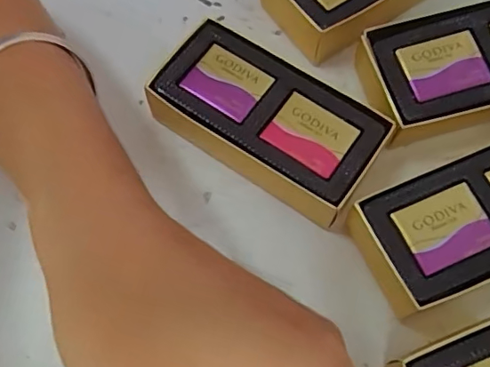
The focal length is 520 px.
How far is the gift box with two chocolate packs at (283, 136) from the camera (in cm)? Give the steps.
Edge pixels: (170, 56), (361, 179)
Actual size ≈ 11.8 cm
Apparent size = √((361 - 170)² + (179 - 56)²) = 227 px
Depth = focal length × actual size / apparent size = 520 × 11.8 / 227 = 27.0 cm
